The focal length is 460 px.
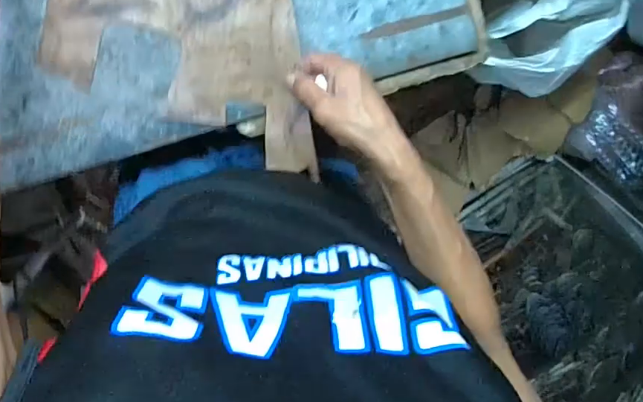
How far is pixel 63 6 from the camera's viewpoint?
1.274 ft

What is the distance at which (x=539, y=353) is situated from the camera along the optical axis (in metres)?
1.283

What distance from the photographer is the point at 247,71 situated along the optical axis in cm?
45.4

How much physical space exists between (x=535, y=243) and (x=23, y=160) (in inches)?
68.66

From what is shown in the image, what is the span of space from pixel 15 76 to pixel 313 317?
39.9 centimetres

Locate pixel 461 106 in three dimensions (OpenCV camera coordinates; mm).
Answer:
(499, -304, 1518)

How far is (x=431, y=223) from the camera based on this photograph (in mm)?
416

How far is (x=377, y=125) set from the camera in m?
0.404

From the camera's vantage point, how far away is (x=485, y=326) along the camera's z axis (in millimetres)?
405

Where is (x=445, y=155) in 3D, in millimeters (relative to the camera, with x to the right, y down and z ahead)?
(444, -146, 1575)

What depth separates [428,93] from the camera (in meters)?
1.471

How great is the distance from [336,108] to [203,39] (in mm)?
159

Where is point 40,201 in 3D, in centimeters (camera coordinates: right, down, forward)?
(-80.5, 1.8, 114.9)

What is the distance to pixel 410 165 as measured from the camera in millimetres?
404

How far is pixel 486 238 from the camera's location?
177.4 cm
